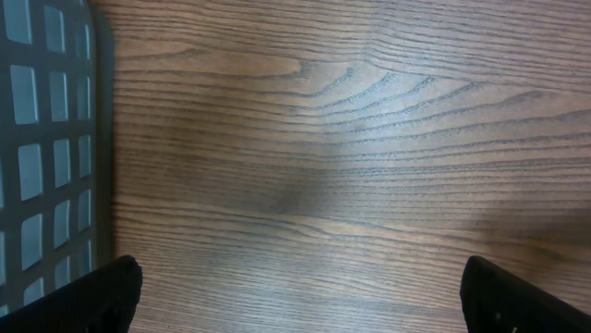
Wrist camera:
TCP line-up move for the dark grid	0.122 meters left, 0.059 meters up
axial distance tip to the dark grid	0.071 meters
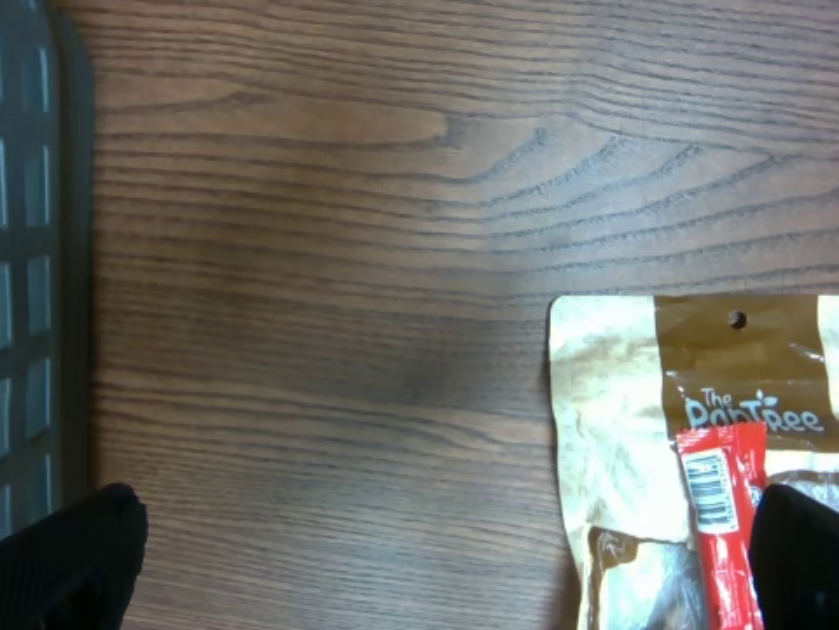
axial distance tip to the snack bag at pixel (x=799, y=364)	0.134 meters
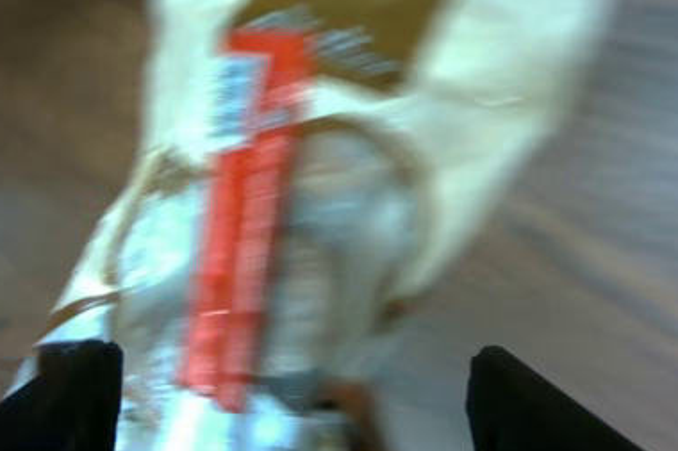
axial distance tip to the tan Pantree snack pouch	0.118 meters
